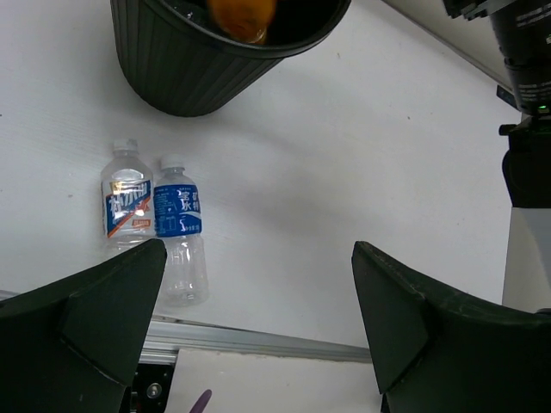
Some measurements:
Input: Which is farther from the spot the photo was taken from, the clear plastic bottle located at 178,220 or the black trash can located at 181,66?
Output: the clear plastic bottle
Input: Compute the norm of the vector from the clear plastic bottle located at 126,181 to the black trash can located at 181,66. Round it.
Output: 16 cm
